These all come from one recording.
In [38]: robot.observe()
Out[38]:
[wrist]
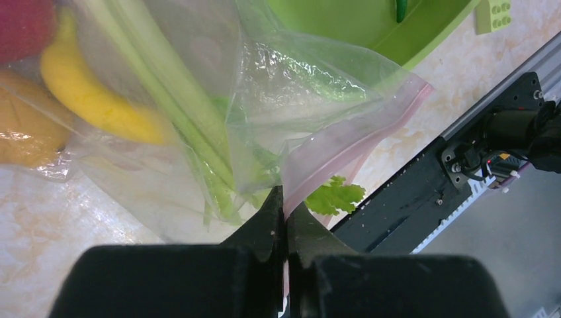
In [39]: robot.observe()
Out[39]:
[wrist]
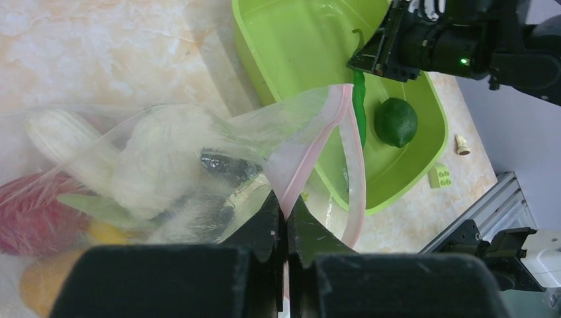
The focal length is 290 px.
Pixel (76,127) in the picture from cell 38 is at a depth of 10 in.
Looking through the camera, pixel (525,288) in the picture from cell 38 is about 21 in away.
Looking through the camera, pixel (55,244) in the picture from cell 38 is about 10 in away.
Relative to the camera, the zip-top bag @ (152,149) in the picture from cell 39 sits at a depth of 11 in.
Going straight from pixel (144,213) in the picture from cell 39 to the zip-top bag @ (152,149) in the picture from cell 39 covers 3 in.
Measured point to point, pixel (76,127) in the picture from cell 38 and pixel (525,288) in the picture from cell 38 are 30 in apart.
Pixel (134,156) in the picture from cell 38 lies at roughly 11 in from the camera.
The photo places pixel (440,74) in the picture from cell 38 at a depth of 14 in.
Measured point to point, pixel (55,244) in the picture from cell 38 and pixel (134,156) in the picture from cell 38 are 4 in apart.
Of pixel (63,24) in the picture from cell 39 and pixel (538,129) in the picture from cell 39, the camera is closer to pixel (63,24) in the picture from cell 39.
